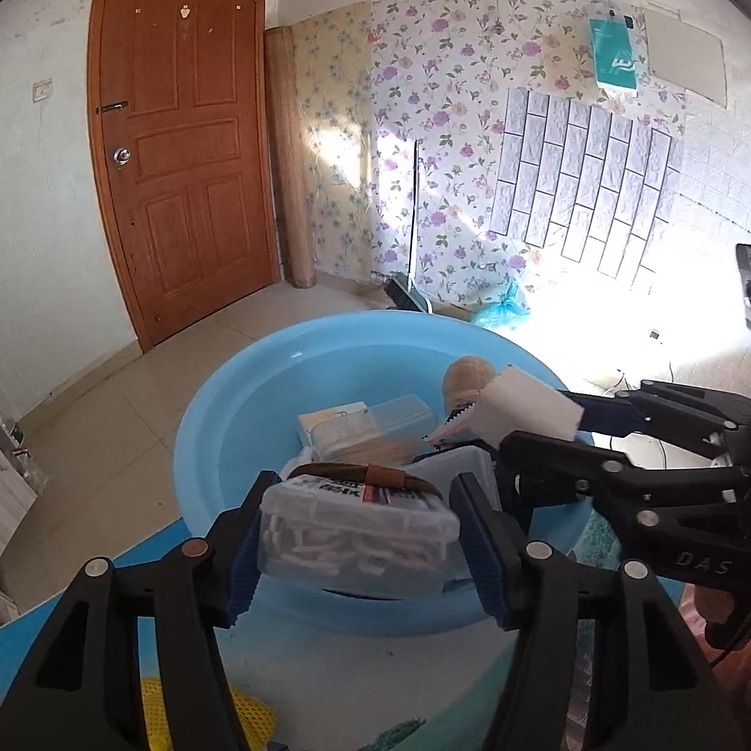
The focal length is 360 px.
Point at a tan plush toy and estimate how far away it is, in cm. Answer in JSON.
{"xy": [470, 374], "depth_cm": 24.1}
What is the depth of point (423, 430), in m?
0.241
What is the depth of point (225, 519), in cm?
8.4
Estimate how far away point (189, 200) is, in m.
1.272
